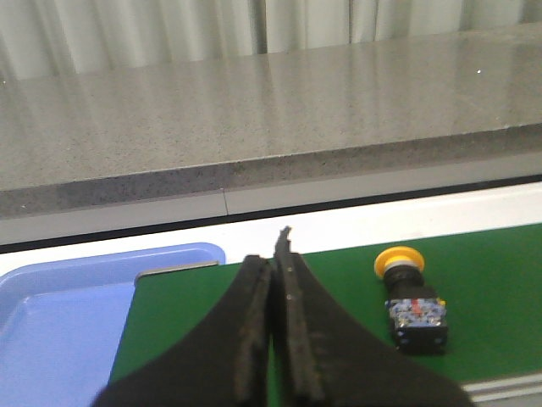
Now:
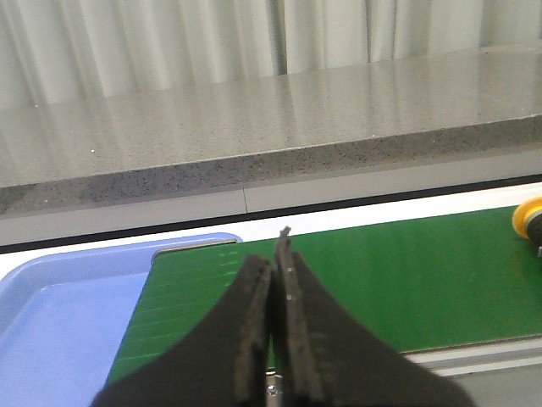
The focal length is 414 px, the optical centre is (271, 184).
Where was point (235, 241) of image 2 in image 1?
[216, 263]
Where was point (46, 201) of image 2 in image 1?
[23, 207]
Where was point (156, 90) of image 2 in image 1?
[131, 68]
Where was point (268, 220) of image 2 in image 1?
[248, 224]
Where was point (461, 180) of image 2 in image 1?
[435, 184]
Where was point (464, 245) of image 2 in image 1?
[433, 276]
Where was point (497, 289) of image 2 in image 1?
[461, 329]
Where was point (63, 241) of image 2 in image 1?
[42, 243]
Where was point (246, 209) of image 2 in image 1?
[227, 211]
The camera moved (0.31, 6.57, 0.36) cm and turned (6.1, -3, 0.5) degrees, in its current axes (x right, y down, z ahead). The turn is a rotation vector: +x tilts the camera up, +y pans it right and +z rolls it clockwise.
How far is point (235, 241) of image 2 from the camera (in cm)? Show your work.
In image 1: (216, 263)
Lens distortion: small
Without the rotation = (216, 263) rotated by (-6.1, 3, -0.5) degrees = (238, 310)
Disparity in y = 310 − 241 = 69 px
Pixels from centre = 310 − 184 = 126 px
Depth = (focal length × move down − pixels from centre × move ahead) ÷ disparity = (414 × 6.57 − 126 × 0.36) ÷ 69 = (2719.98 − 45.36) ÷ 69 = 2674.62 ÷ 69 = 38.8 cm
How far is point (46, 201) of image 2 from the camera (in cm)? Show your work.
In image 1: (23, 207)
Lens distortion: small
Without the rotation = (23, 207) rotated by (-6.1, 3, -0.5) degrees = (49, 252)
Disparity in y = 252 − 201 = 51 px
Pixels from centre = 252 − 184 = 68 px
Depth = (focal length × move down − pixels from centre × move ahead) ÷ disparity = (414 × 6.57 − 68 × 0.36) ÷ 51 = (2719.98 − 24.48) ÷ 51 = 2695.5 ÷ 51 = 52.9 cm
